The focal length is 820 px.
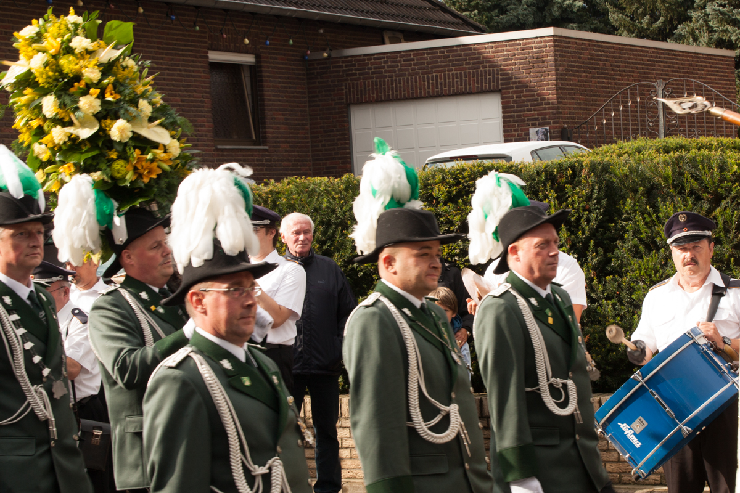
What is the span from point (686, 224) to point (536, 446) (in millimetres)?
2342

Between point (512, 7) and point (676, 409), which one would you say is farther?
point (512, 7)

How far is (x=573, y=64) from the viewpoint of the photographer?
51.4 ft

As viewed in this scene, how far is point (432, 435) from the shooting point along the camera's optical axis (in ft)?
11.1

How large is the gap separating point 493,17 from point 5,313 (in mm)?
25541

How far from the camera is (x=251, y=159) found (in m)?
15.5

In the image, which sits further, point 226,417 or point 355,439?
point 355,439

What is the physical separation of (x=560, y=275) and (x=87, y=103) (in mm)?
3491

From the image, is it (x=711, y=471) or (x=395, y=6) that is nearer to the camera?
(x=711, y=471)

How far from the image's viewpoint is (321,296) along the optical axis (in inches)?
262

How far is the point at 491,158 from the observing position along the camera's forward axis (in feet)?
39.4

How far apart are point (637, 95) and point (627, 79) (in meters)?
0.49

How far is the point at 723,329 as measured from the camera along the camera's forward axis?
5227 mm

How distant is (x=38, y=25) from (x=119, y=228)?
127cm

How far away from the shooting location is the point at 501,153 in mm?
12023

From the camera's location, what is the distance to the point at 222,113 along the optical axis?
15586 millimetres

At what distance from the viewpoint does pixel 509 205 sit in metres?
4.34

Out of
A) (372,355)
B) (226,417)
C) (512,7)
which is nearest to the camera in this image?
(226,417)

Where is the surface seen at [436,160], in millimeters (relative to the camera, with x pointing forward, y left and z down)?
(12062, -978, -1270)

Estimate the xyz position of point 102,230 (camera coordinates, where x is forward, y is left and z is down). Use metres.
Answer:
(4.11, 1.35, -0.08)

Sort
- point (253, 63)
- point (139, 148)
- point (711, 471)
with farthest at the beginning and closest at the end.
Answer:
point (253, 63)
point (711, 471)
point (139, 148)

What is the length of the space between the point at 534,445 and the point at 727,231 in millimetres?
3830

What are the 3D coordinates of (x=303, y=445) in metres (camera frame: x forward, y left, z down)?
(3.17, 0.26, 0.77)
